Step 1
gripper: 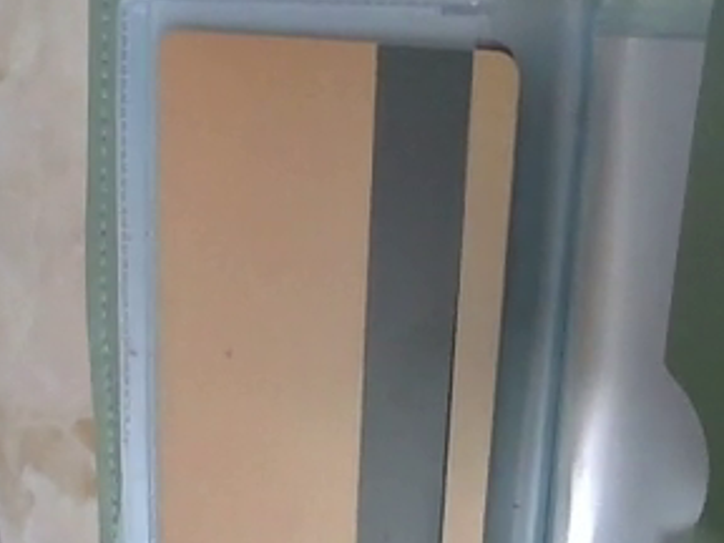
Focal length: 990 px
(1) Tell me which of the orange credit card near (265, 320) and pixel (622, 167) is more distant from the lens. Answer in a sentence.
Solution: Out of the orange credit card near (265, 320) and pixel (622, 167), the one further from the camera is the orange credit card near (265, 320).
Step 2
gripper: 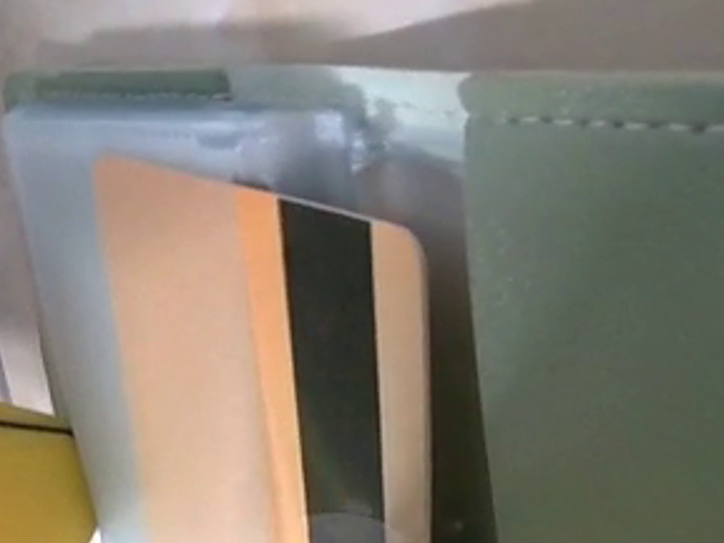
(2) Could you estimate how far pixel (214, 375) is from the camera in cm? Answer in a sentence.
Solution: Pixel (214, 375) has a depth from the camera of 11.2 cm.
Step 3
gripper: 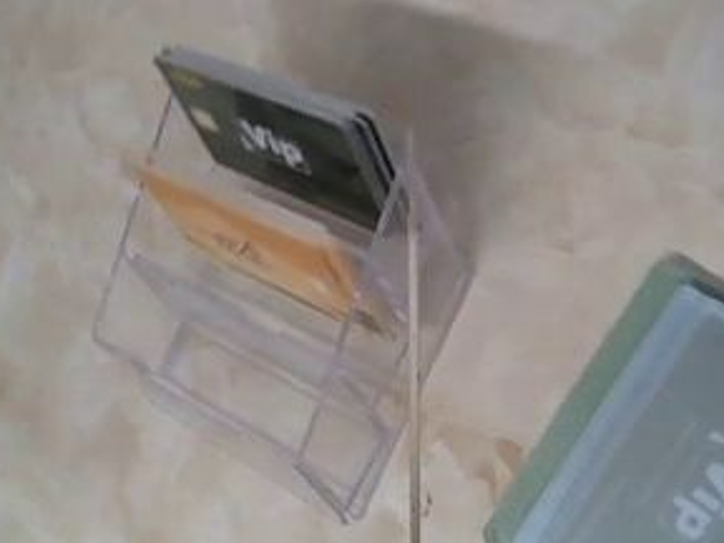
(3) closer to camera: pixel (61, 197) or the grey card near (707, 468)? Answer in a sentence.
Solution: Between pixel (61, 197) and the grey card near (707, 468), the one closer to the camera is the grey card near (707, 468).
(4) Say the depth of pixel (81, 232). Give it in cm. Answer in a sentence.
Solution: The scene depth at pixel (81, 232) is 43.9 cm.
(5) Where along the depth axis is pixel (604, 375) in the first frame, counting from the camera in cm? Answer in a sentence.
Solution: The camera sees pixel (604, 375) in the first frame at a depth of 11.1 cm.
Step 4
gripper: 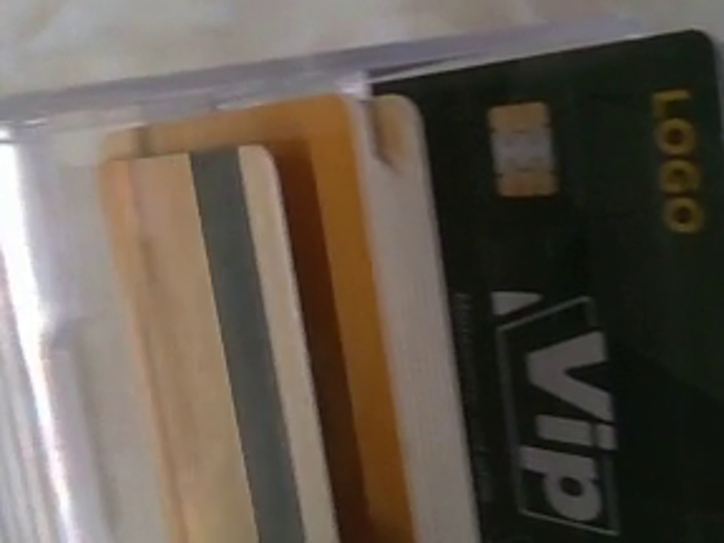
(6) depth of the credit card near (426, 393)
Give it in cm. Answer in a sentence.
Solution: Relative to the camera, the credit card near (426, 393) sits at a depth of 10.4 cm.
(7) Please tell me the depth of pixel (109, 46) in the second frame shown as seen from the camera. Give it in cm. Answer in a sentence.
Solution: Looking through the camera, pixel (109, 46) in the second frame shown is about 13.6 cm away.
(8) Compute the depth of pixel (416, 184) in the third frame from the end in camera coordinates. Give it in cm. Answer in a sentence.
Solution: The scene depth at pixel (416, 184) in the third frame from the end is 9.0 cm.
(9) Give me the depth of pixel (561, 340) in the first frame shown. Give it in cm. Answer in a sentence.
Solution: The distance from the camera to pixel (561, 340) in the first frame shown comes out to 11.3 cm.
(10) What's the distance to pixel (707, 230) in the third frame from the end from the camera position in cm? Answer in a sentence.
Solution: Pixel (707, 230) in the third frame from the end has a depth from the camera of 6.2 cm.
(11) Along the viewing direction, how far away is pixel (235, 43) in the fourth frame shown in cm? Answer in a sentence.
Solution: The scene depth at pixel (235, 43) in the fourth frame shown is 15.9 cm.
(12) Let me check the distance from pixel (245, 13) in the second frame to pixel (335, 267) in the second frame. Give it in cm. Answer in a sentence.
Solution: Pixel (245, 13) in the second frame and pixel (335, 267) in the second frame are 3.5 cm apart.
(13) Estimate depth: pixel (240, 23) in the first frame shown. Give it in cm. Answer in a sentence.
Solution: The photo places pixel (240, 23) in the first frame shown at a depth of 12.9 cm.
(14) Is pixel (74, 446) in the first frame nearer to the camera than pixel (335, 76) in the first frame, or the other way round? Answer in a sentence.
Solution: Between pixel (74, 446) in the first frame and pixel (335, 76) in the first frame, the nearer to the camera turns out to be pixel (335, 76) in the first frame.
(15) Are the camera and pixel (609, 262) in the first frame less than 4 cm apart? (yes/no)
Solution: no
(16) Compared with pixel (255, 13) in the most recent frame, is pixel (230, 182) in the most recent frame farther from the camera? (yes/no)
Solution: no
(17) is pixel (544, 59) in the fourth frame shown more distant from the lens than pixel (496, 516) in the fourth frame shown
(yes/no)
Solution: no
